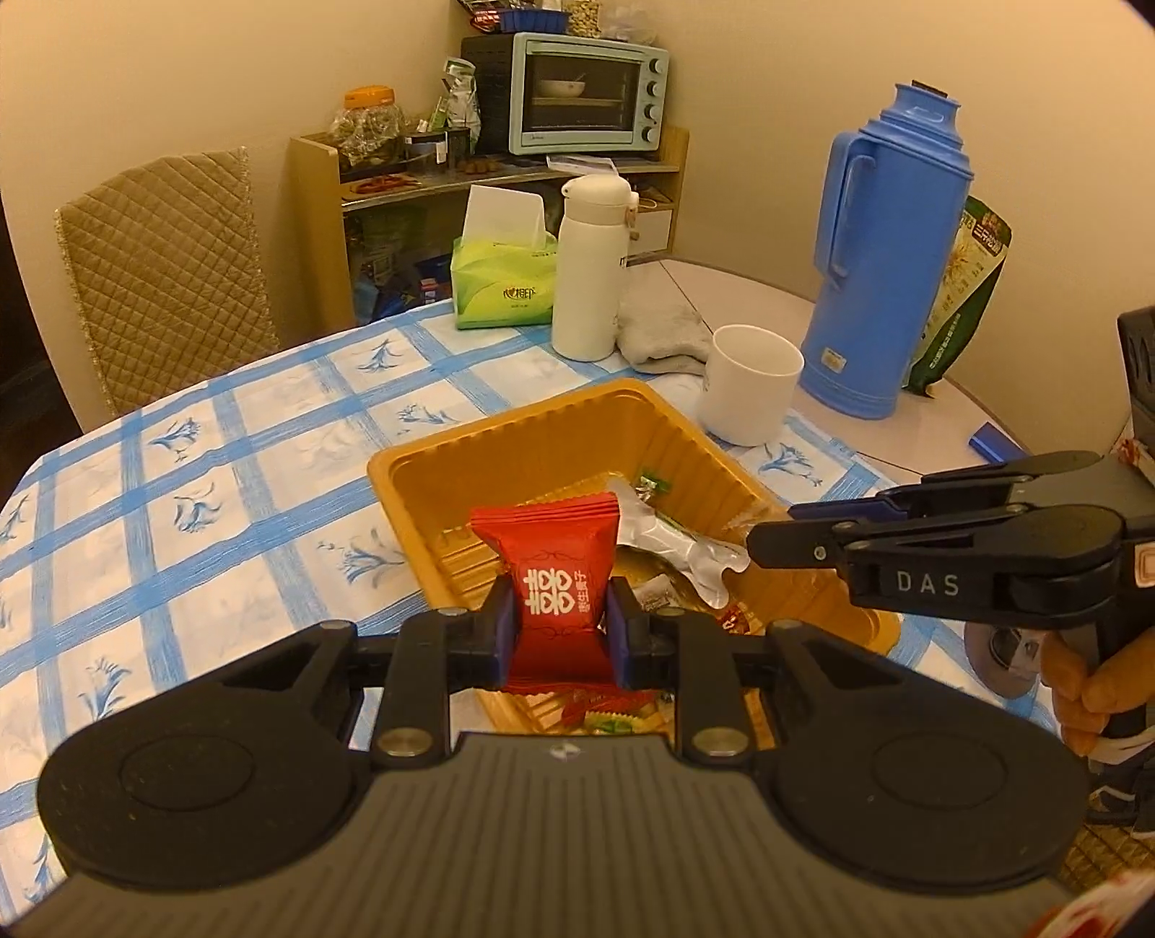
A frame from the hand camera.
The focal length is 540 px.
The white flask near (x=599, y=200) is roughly 7 centimeters across.
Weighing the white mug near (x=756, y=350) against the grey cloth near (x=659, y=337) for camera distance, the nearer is the white mug.
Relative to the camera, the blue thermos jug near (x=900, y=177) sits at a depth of 37 centimeters.
